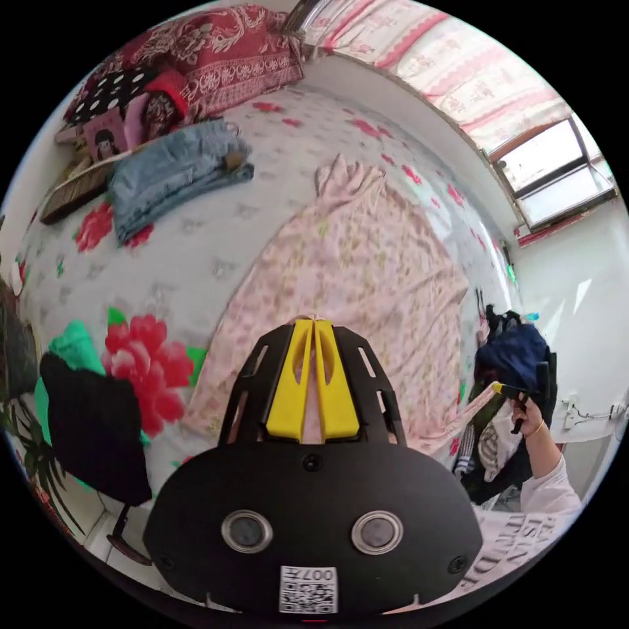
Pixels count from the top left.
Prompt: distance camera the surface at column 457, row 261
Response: I'd say 66.0 cm.

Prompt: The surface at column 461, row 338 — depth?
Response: Its depth is about 55.6 cm.

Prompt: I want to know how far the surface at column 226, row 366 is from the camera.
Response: Roughly 27.8 cm from the viewpoint.

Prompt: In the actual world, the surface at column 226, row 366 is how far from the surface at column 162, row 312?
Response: About 14.7 cm apart.

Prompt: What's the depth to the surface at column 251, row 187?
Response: The camera is 35.5 cm from the surface at column 251, row 187.

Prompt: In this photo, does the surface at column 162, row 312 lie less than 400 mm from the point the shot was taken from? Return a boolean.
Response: True

